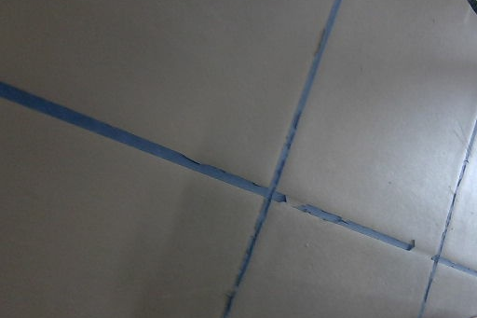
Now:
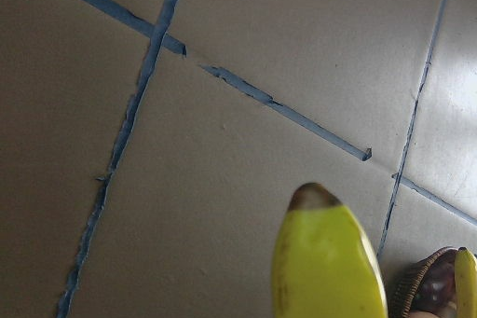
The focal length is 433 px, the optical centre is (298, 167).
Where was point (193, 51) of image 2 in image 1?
[290, 198]
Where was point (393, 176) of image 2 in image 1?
[432, 258]
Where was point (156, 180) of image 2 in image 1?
[262, 290]
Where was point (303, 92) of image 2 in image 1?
[363, 208]
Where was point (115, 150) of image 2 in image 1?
[239, 274]
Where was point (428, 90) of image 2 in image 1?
[465, 183]
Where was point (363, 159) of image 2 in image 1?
[408, 249]
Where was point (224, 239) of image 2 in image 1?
out of view
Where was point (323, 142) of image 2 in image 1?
[377, 242]
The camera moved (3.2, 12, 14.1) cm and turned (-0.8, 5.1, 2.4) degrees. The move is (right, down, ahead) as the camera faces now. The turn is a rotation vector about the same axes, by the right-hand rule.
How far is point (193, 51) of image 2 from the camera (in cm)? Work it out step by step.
Same point in image 1: (290, 198)
Lens distortion: small
Corrected for the turn = (290, 198) rotated by (0.8, -5.1, -2.4) degrees = (253, 193)
Shift in y = 193 - 51 = 142 px
Pixels from centre = 193 - 167 = 26 px
Depth = (focal length * move down - pixels from centre * move ahead) / shift = (433 * 12 - 26 * 14.1) / 142 = (5196 - 366.6) / 142 = 4829.4 / 142 = 34.0 cm
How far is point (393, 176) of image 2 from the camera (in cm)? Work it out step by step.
Same point in image 1: (432, 258)
Lens distortion: small
Corrected for the turn = (432, 258) rotated by (0.8, -5.1, -2.4) degrees = (394, 245)
Shift in y = 245 - 176 = 69 px
Pixels from centre = 245 - 167 = 78 px
Depth = (focal length * move down - pixels from centre * move ahead) / shift = (433 * 12 - 78 * 14.1) / 69 = (5196 - 1099.8) / 69 = 4096.2 / 69 = 59.4 cm
